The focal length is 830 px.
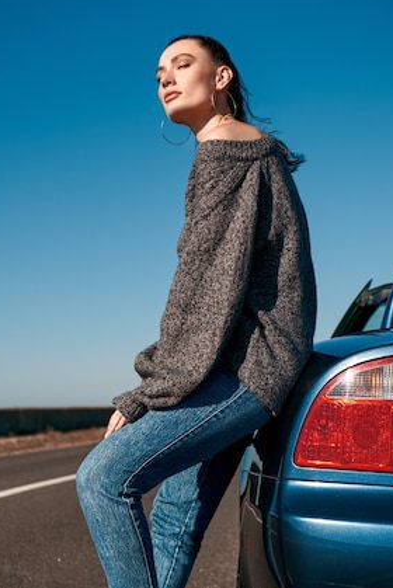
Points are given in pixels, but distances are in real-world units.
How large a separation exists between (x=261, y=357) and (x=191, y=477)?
1.87 ft

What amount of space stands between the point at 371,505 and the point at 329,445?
0.64 ft

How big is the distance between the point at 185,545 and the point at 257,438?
0.41 metres

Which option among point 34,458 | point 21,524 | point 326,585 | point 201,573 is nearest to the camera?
point 326,585

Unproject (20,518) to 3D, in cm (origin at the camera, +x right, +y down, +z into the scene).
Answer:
(-146, 186, 677)

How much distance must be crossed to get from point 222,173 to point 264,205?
159 millimetres

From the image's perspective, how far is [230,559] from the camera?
539 centimetres

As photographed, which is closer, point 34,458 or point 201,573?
point 201,573

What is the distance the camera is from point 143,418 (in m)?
2.27

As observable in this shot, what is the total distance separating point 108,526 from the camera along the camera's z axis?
2.30 meters

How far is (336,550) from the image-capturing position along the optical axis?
6.59 feet

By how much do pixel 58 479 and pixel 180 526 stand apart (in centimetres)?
769

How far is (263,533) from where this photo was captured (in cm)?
223

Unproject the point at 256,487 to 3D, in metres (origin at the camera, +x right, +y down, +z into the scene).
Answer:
(0.17, 0.57, 2.42)

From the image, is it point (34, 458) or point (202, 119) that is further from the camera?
point (34, 458)

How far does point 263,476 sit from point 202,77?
1.20 m

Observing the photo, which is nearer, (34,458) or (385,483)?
(385,483)

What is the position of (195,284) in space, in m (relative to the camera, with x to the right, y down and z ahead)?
(0.00, -0.03, 2.25)

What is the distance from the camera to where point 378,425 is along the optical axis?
2136mm

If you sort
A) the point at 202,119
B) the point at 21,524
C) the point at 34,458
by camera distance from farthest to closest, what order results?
1. the point at 34,458
2. the point at 21,524
3. the point at 202,119

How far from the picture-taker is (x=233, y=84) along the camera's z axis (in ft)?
8.82

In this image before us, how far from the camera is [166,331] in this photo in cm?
227

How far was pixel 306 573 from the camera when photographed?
2040 mm
